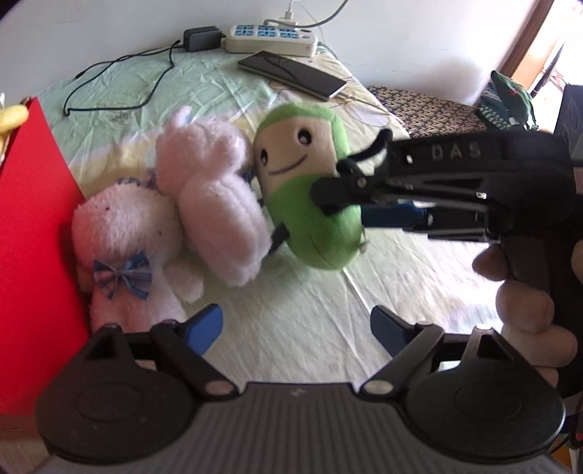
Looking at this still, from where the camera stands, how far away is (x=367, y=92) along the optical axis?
38.3cm

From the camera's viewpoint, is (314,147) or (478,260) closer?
(478,260)

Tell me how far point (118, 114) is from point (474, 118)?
1.019 m

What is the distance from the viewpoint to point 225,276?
0.170m

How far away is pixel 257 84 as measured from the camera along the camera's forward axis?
0.335m

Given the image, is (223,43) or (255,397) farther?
(223,43)

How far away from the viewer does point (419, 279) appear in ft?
0.750

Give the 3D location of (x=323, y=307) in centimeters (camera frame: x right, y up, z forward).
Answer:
(1.7, -4.9, 20.1)

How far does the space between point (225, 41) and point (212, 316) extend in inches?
18.84

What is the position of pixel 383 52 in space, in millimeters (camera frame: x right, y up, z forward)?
(231, 532, 596)

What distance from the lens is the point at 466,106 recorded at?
782 mm

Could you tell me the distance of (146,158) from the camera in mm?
240

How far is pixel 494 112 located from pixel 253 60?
2.822ft

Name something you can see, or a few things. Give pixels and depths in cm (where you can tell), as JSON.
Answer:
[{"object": "red box", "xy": [32, 233]}, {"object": "white plush toy", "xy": [175, 216], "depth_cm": 16.0}]

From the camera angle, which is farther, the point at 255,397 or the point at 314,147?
the point at 314,147

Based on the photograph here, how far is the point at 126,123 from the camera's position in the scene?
0.860ft

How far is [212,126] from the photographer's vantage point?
0.163 meters

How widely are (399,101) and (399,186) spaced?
2.241 ft
